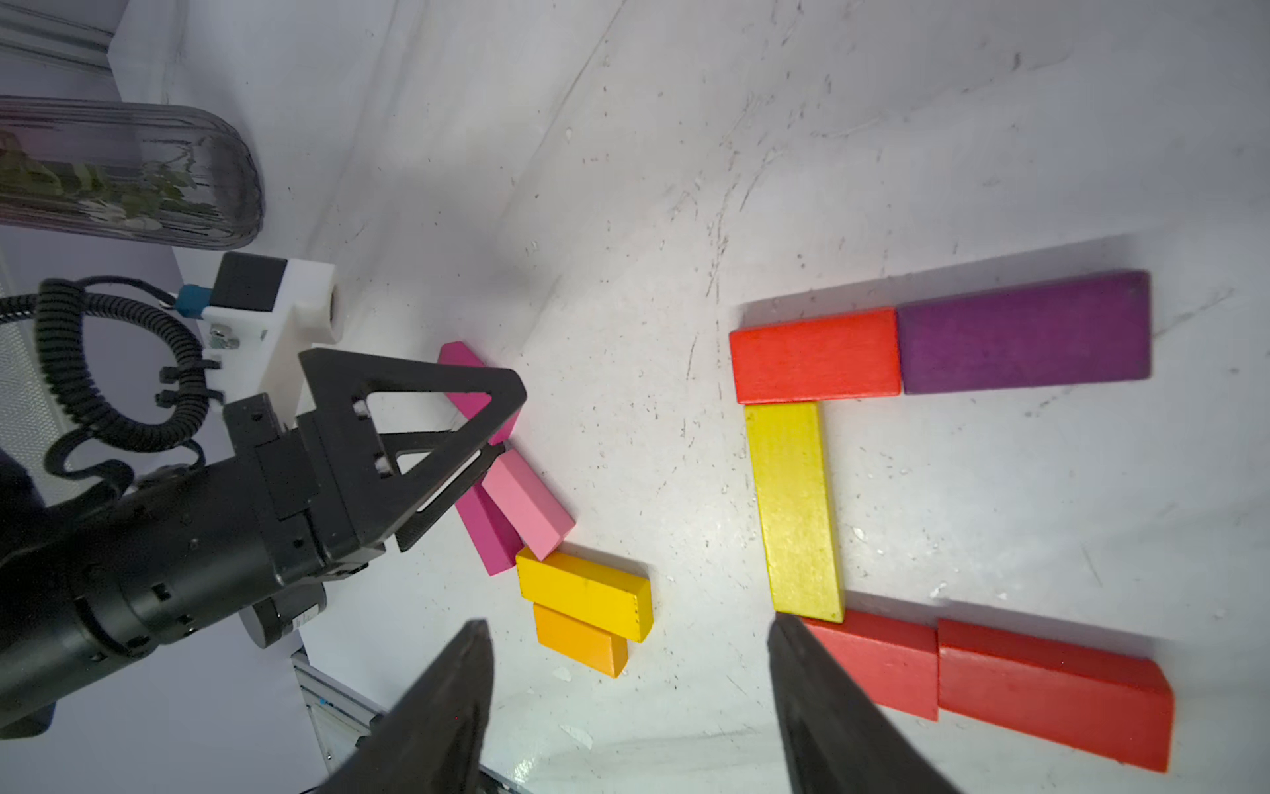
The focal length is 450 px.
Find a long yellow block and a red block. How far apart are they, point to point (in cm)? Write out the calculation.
Long yellow block: at (796, 512), depth: about 18.5 cm
Red block: at (815, 355), depth: about 16.8 cm
Difference in the image plane: about 5.9 cm
Depth difference = 18.5 - 16.8 = 1.7 cm
Total distance = sqrt(difference in the image plane^2 + depth difference^2) = sqrt(5.9^2 + 1.7^2) = 6.1 cm
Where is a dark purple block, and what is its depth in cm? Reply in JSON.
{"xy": [1023, 334], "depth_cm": 13.6}
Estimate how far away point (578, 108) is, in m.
0.210
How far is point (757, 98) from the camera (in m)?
0.171
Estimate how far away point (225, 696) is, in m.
0.577
